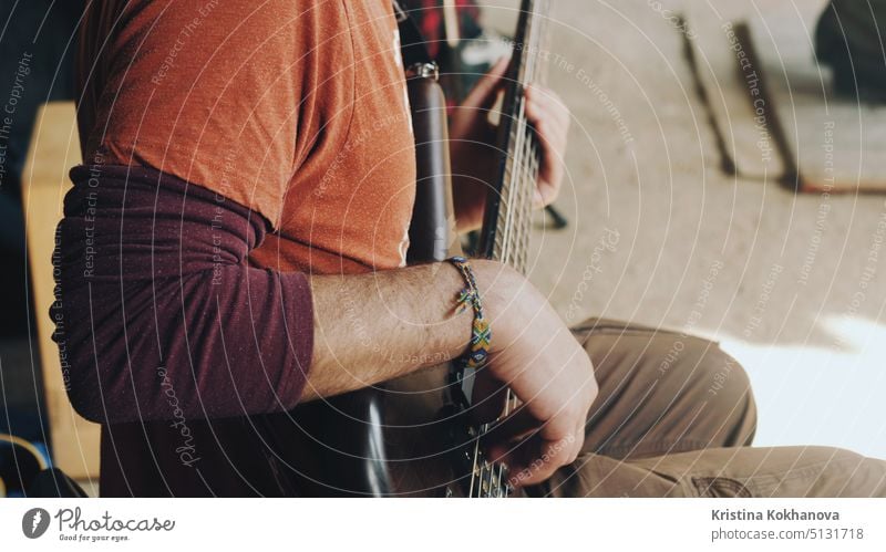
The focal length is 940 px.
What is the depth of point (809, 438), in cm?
75.4
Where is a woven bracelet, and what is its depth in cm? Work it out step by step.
Pixel: (480, 318)
Opposite edges: (463, 257), (481, 366)
Size in pixels = √((481 − 463)² + (366 − 257)²) = 110 px
Real size ≈ 7.0 cm
Depth = focal length × real size / size in pixels = 940 × 7.0 / 110 = 59.8 cm
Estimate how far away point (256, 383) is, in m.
0.538
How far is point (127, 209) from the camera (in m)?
0.511
